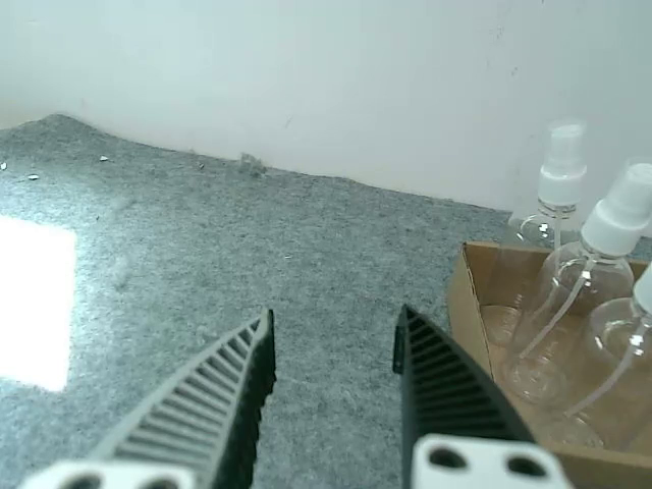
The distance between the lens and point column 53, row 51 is 50 cm.
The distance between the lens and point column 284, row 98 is 46 cm.
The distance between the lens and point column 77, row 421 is 24 cm.
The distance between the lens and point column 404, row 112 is 44 cm.
